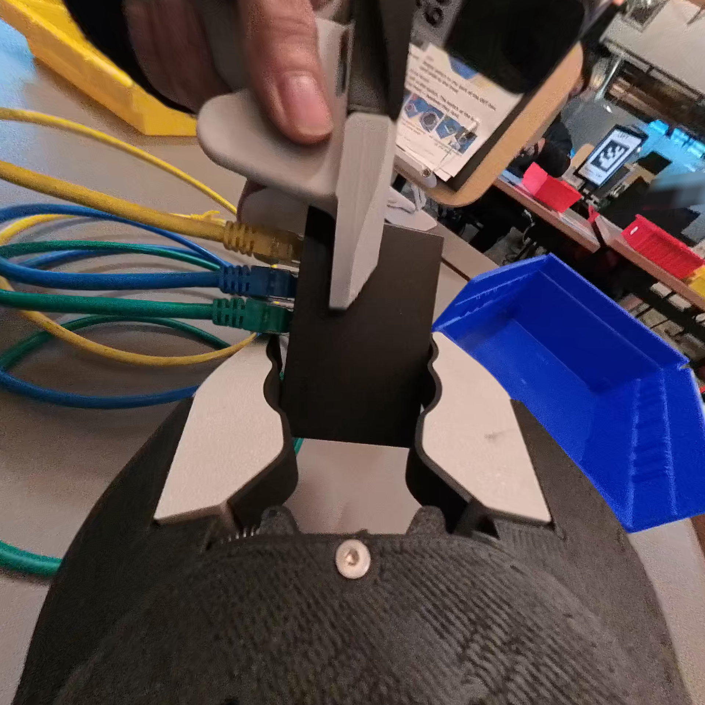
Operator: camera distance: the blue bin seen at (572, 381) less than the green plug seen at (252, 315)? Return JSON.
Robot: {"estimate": false}
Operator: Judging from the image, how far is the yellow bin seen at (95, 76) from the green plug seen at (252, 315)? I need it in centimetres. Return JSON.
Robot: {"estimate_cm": 45.5}
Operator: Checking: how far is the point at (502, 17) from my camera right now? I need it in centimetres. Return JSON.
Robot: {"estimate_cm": 12.6}
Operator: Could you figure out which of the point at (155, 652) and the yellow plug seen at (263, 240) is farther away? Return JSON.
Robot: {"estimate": "yellow plug seen at (263, 240)"}
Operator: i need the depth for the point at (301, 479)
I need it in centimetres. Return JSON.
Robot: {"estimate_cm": 18.7}
